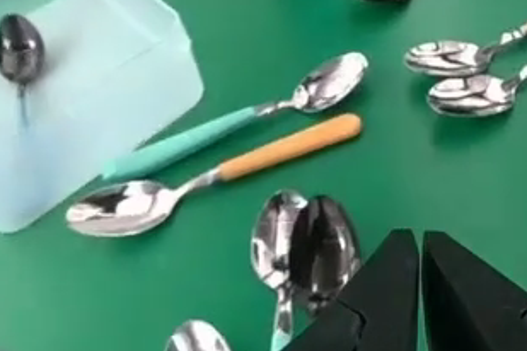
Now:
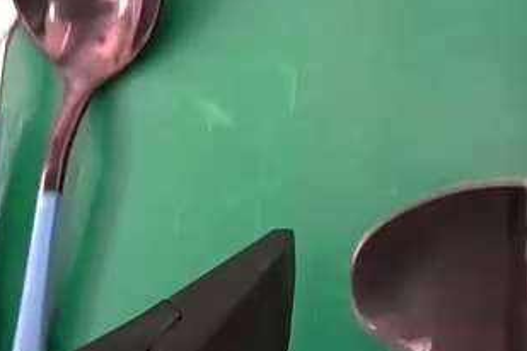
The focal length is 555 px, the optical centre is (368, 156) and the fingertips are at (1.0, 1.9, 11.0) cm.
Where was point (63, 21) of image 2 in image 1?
[320, 291]
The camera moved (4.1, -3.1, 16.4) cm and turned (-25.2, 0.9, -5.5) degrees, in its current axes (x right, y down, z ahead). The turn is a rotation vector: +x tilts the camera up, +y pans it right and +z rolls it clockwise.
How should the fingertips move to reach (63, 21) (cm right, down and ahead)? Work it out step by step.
Same point in image 1: (320, 291)
Lens distortion: small
Corrected for the turn = (320, 291) rotated by (25.2, -0.9, 5.5) degrees = (311, 37)
Shift in x = 311 - 63 = 248 px
Pixels from centre = 311 - 368 = -57 px
Depth = (focal length * move right - pixels from centre * move ahead) / shift = (555 * 4.1 - (-57) * 16.4) / 248 = (2275.5 - (-934.8)) / 248 = 3210.3 / 248 = 12.9 cm
Right of the camera = (x - centre x) * depth / focal length = (63 - 368) * 12.9 / 555 = -7.1 cm
Down from the camera = (y - centre y) * depth / focal length = (21 - 156) * 12.9 / 555 = -3.1 cm
From the fingertips = (right, down, depth) - fingertips = (-7.1, -3.1, 12.9) - (1.0, 1.9, 11.0) = (-8.1, -5.0, 1.9) cm
Between the fingers? no
